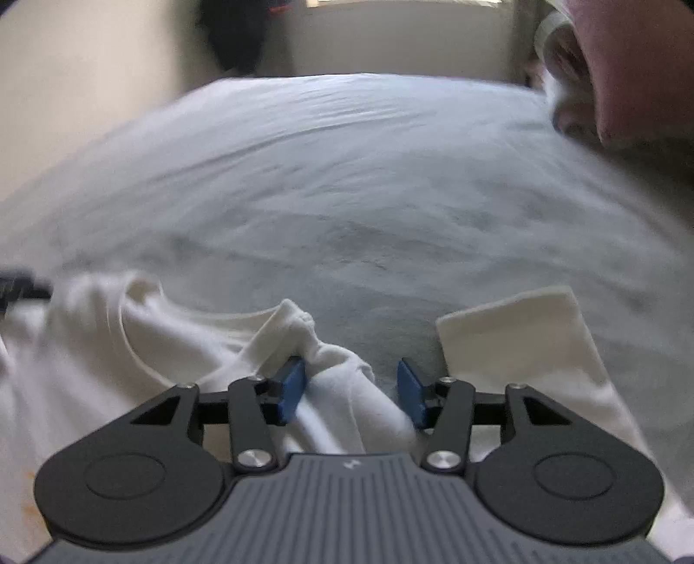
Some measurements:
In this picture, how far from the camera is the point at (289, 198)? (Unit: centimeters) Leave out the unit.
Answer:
30.3
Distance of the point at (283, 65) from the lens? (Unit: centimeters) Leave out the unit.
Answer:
196.5
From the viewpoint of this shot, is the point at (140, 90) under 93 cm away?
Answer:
nope
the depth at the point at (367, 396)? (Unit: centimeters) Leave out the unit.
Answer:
12.4
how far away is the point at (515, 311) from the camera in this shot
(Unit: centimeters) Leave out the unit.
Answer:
15.7
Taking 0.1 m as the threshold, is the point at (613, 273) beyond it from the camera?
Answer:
yep
